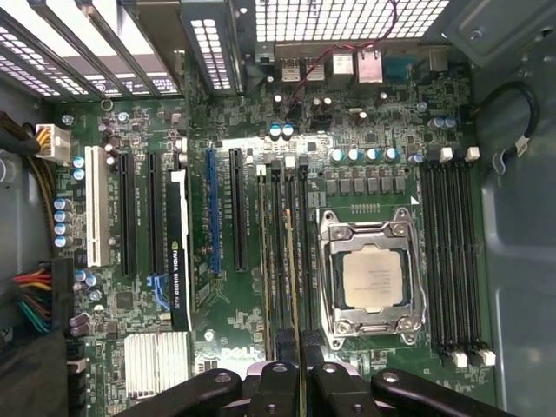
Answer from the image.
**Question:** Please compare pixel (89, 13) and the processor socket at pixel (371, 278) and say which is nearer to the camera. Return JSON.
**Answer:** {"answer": "pixel (89, 13)"}

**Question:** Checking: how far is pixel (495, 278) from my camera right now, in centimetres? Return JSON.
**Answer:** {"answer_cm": 25}

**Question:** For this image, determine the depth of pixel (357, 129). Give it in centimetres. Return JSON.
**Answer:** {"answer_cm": 26}

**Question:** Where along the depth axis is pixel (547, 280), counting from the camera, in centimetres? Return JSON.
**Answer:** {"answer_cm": 21}

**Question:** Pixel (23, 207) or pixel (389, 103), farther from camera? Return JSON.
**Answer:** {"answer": "pixel (389, 103)"}

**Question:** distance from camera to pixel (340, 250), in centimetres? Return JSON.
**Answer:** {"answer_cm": 25}

